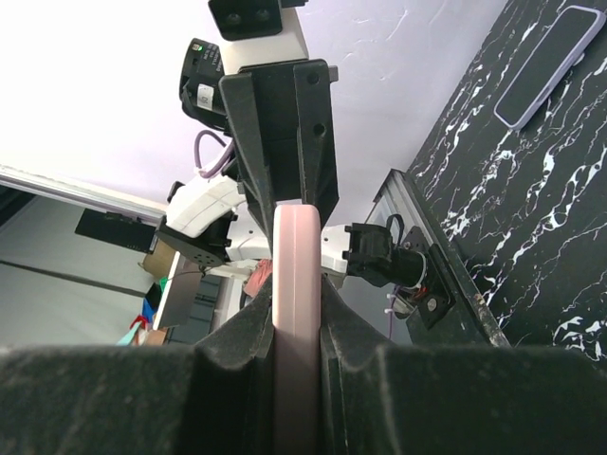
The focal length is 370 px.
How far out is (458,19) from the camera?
679mm

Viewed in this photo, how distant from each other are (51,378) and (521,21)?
0.727 meters

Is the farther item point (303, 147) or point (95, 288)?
point (95, 288)

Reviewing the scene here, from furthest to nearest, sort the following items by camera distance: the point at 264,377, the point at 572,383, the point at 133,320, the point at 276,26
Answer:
1. the point at 133,320
2. the point at 276,26
3. the point at 264,377
4. the point at 572,383

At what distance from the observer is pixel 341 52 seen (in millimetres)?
711

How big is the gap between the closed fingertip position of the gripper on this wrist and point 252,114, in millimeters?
136

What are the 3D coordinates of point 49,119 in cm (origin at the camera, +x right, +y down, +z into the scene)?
(-53.1, -23.3, 76.8)

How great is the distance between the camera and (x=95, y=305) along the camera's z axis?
2843 mm

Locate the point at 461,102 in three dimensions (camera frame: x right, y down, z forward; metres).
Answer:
(0.284, -0.232, 0.666)

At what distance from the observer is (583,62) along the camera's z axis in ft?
1.430

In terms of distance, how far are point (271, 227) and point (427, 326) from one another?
17.01 inches

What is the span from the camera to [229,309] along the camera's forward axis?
2.849 m

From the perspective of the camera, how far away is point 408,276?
0.601 metres

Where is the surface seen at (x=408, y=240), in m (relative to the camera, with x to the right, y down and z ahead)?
(0.197, 0.017, 0.705)

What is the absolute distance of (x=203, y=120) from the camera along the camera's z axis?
13.98 inches

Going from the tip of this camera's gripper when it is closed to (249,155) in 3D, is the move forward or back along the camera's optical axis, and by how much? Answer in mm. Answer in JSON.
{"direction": "forward", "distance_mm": 92}

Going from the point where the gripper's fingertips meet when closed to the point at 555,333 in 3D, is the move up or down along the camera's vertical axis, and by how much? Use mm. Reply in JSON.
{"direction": "down", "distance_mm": 84}

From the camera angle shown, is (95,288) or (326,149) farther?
(95,288)

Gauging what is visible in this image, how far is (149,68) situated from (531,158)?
679 millimetres

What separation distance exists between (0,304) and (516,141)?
129.22 inches

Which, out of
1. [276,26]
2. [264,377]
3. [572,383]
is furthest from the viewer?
[276,26]

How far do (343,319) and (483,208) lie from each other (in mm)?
506

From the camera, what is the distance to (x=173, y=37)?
0.688 metres

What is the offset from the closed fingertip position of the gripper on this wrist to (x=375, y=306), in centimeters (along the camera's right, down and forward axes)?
(14.8, 13.5, 61.6)

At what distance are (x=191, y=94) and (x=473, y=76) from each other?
1.782ft

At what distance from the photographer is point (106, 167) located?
0.833 metres

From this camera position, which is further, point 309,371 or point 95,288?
point 95,288
